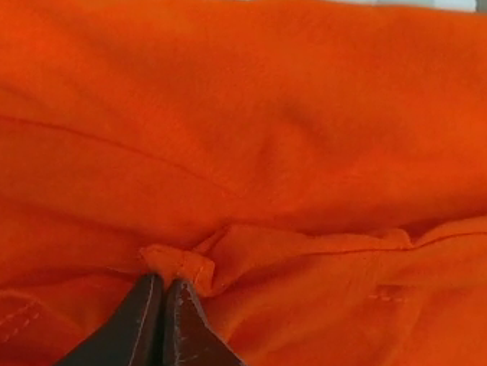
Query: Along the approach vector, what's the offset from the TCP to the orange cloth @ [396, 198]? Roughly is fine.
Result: 0.04 m
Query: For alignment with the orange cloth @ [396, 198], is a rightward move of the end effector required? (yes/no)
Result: Yes
